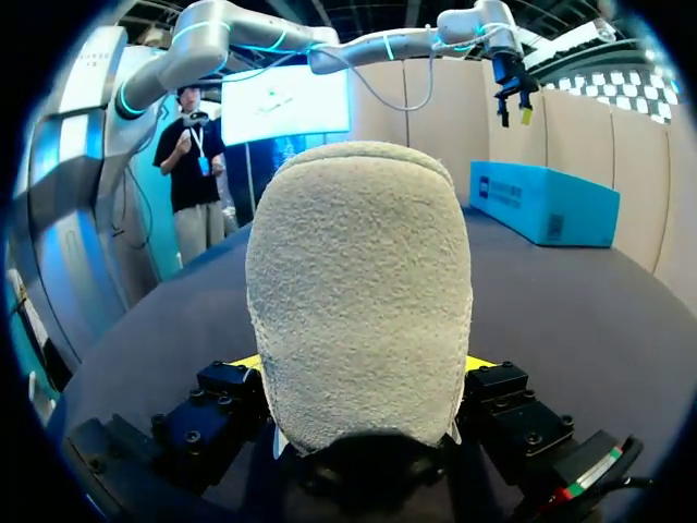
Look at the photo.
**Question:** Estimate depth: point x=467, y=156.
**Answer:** Roughly 153cm.

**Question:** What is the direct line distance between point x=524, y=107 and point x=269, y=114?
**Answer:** Roughly 172cm.

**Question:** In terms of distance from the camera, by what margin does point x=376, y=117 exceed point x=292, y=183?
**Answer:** Roughly 157cm.

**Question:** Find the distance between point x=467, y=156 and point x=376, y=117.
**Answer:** Roughly 82cm.

